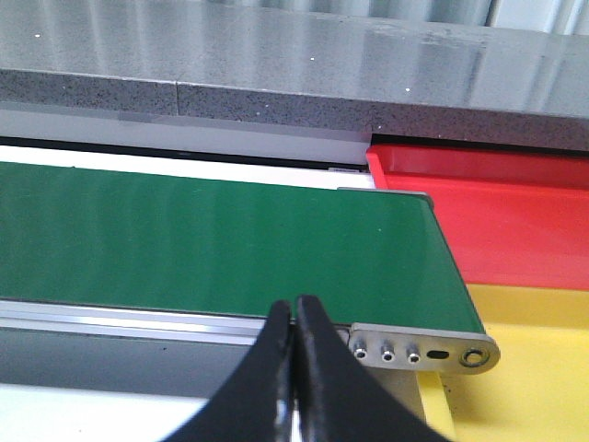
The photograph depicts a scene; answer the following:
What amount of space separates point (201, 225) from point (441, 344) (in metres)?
0.17

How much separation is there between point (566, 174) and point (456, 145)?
0.443ft

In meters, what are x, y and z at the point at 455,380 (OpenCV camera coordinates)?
(0.106, 0.111, 0.296)

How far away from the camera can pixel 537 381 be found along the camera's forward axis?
0.30 metres

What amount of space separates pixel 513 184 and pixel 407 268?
32.5cm

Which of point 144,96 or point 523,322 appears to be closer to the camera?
point 523,322

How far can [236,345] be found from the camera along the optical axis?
0.25 metres

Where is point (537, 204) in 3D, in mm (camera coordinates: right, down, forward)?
(273, -6, 508)

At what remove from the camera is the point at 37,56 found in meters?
0.53

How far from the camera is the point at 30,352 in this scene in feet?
0.90

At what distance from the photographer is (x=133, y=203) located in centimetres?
32.7

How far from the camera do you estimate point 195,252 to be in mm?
285

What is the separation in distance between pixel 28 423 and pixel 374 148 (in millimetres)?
416

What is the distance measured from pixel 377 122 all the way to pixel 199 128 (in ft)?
0.67

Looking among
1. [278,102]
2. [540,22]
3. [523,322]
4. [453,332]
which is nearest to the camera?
[453,332]

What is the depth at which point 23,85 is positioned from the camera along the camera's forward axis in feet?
1.64

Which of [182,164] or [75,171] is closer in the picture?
[75,171]

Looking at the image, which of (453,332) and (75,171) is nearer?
(453,332)

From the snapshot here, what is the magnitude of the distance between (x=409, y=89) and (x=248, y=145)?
0.20m

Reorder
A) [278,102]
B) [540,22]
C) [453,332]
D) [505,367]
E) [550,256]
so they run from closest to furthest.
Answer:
[453,332] → [505,367] → [550,256] → [278,102] → [540,22]

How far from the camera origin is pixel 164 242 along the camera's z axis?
0.29 m

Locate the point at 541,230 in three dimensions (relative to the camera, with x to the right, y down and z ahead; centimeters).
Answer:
(25.2, 2.1, 46.1)

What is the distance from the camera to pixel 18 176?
1.138 feet
